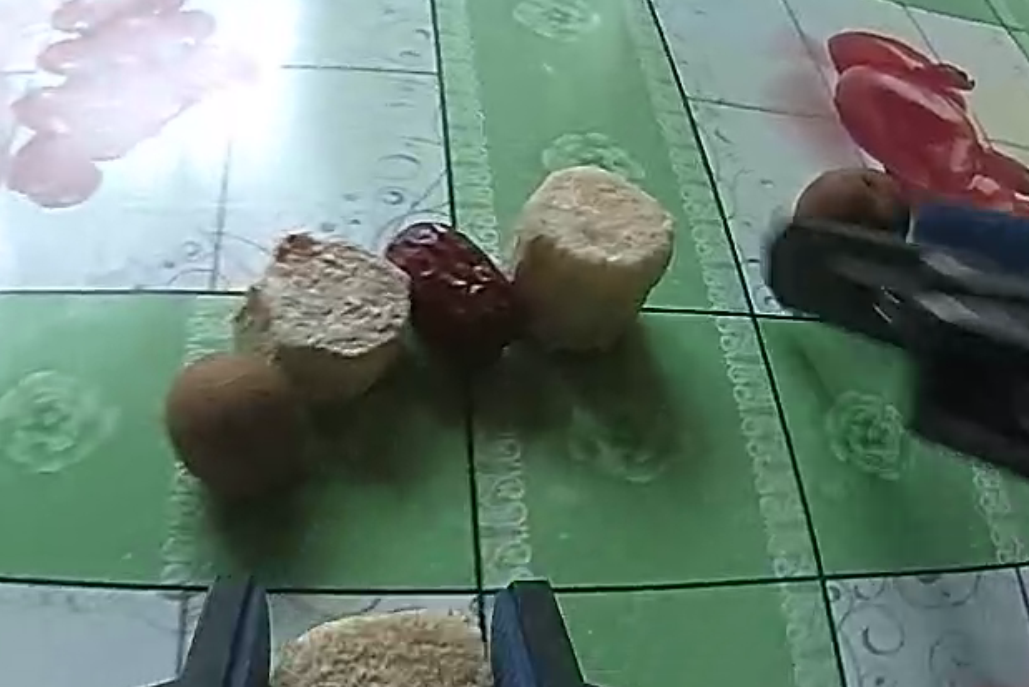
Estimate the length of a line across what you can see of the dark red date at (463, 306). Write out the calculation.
True size ≈ 2.8 cm
Edge pixels: (402, 230), (500, 352)
Size in the image = sqrt((500 - 402)^2 + (352 - 230)^2) = 156 px
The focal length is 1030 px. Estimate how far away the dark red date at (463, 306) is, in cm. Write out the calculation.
Distance from the camera = focal length * true size / size in the image = 1030 * 2.8 / 156 = 18.5 cm
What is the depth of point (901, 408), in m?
0.189
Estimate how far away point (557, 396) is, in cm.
18.4
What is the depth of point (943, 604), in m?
0.164
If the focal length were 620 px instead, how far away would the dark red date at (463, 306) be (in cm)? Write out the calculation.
Distance from the camera = focal length * true size / size in the image = 620 * 2.8 / 156 = 11.1 cm
